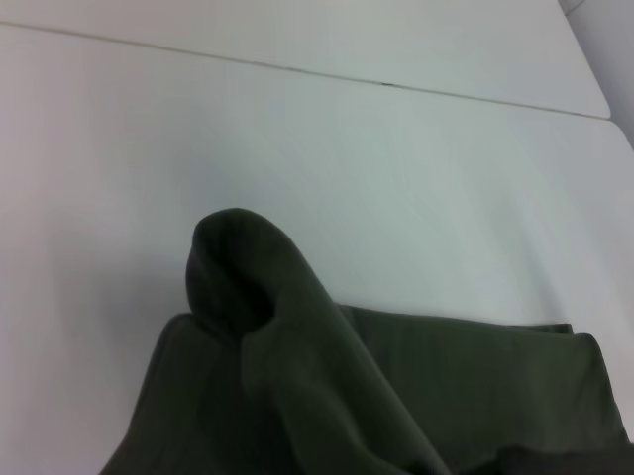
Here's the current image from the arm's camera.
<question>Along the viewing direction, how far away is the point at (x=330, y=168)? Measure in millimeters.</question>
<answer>456 mm</answer>
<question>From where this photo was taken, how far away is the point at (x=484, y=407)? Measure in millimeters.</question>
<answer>433 mm</answer>
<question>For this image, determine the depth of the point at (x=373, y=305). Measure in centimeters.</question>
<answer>42.2 cm</answer>
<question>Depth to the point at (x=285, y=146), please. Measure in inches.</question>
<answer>17.2 in</answer>
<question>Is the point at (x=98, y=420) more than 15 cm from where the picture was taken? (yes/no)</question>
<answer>Yes</answer>
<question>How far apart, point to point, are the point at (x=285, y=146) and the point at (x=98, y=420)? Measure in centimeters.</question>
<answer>23.0 cm</answer>
